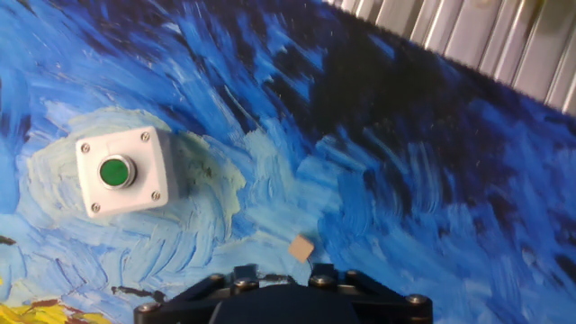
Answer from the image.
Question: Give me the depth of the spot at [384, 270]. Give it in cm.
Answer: 41.0 cm

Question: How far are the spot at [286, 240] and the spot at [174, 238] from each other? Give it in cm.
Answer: 11.3 cm

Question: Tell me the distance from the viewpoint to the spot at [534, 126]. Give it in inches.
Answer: 16.2 in

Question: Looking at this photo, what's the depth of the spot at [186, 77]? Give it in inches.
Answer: 16.3 in

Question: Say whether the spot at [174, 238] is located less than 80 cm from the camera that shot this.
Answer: yes

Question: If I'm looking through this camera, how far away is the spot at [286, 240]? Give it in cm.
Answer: 41.0 cm

